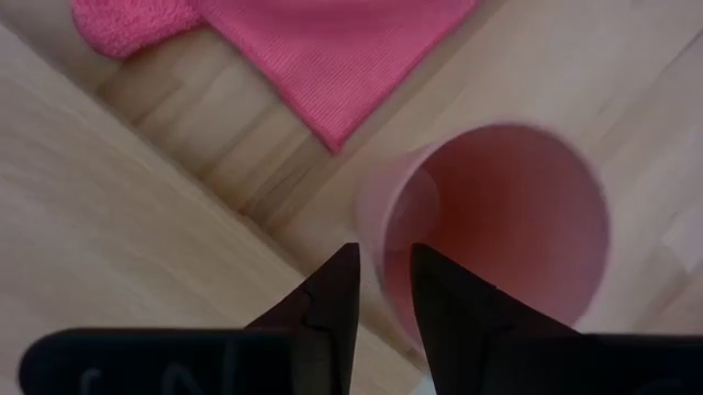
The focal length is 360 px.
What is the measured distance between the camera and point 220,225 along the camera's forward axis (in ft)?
0.51

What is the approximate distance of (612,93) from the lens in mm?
239

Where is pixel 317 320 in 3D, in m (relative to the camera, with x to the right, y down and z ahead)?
(-0.006, 0.021, 0.061)

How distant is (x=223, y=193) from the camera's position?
0.642 ft

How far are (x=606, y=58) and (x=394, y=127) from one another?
15.5 centimetres

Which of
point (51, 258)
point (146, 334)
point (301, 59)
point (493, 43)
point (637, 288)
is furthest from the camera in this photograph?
point (637, 288)

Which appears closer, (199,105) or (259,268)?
(259,268)

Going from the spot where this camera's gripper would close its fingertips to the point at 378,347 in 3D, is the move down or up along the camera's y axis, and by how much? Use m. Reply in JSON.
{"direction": "down", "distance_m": 0.054}

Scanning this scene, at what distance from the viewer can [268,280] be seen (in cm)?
16.2

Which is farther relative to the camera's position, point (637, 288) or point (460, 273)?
point (637, 288)

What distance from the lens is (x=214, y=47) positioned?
0.609 ft

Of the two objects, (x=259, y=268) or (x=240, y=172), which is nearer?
(x=259, y=268)

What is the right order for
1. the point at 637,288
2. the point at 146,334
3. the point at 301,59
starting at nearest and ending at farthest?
the point at 146,334 → the point at 301,59 → the point at 637,288

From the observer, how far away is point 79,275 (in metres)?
0.15

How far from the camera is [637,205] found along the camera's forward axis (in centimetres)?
25.3

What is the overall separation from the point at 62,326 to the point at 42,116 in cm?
8.6

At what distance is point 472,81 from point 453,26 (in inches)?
1.35

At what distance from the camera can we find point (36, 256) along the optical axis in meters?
0.14

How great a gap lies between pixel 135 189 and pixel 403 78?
150 millimetres

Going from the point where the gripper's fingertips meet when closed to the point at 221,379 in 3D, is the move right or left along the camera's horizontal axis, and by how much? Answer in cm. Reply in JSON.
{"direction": "left", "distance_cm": 2.4}

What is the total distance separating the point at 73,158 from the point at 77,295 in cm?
5.7

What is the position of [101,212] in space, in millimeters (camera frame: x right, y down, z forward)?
(-104, 5, 145)

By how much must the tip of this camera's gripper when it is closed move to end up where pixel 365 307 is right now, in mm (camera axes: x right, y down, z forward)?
(-3, 47, 111)

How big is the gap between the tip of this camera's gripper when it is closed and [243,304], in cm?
8.4

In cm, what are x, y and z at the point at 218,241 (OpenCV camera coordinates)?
(-5.9, 1.8, 15.5)

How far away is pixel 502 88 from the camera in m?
0.22

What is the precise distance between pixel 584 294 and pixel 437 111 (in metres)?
0.13
